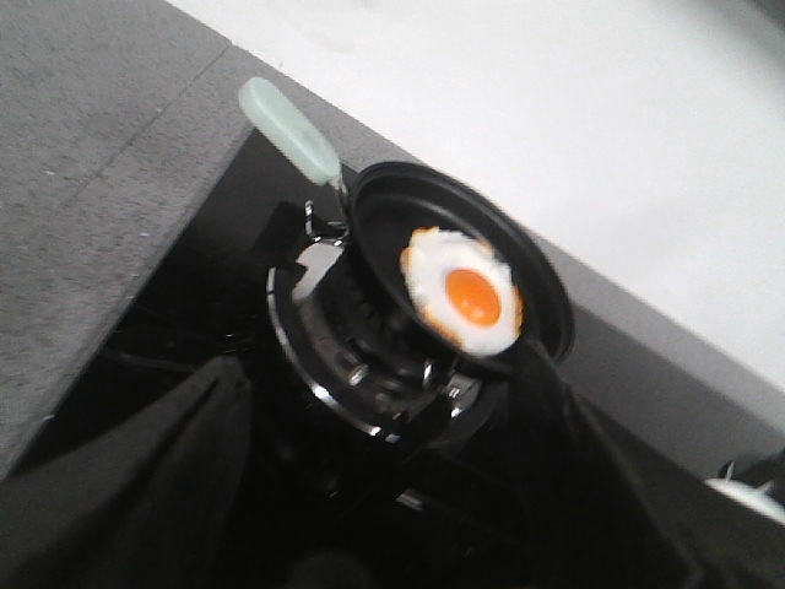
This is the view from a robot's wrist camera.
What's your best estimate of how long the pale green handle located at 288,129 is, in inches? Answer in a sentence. Along its longest axis, the pale green handle located at 288,129 measures 2.6 in.
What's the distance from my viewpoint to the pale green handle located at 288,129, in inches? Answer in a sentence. From the viewpoint of this photo, the pale green handle located at 288,129 is 12.1 in away.
